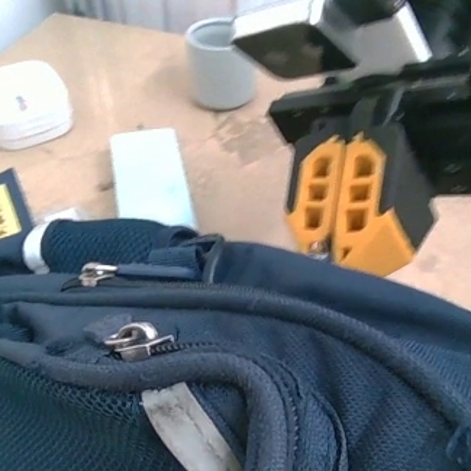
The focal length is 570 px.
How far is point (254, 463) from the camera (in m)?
0.090
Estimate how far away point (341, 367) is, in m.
0.120
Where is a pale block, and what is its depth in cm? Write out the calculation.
Position in the image: (149, 176)
Endpoints: (113, 185), (185, 177)
Size in the image = √((185 − 113)² + (185 − 177)²) = 72 px
Actual size ≈ 6.7 cm
Distance = focal length × actual size / size in the image = 570 × 6.7 / 72 = 53.0 cm
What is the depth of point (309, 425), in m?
0.108
